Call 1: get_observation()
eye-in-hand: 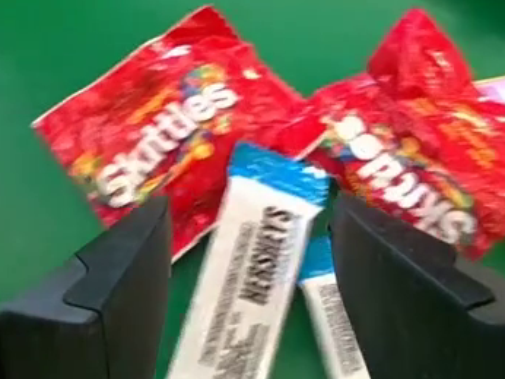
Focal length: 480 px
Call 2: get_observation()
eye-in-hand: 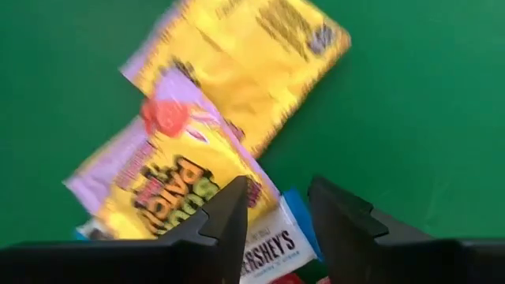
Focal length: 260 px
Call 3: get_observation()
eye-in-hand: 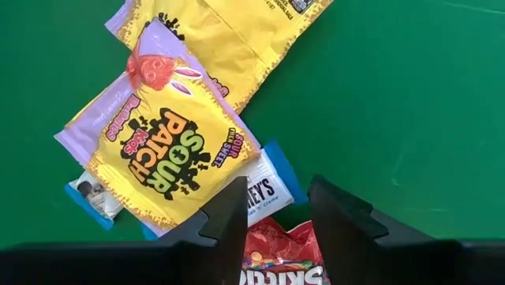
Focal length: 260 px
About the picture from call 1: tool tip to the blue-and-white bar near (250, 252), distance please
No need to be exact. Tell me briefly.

It measures 2 in.

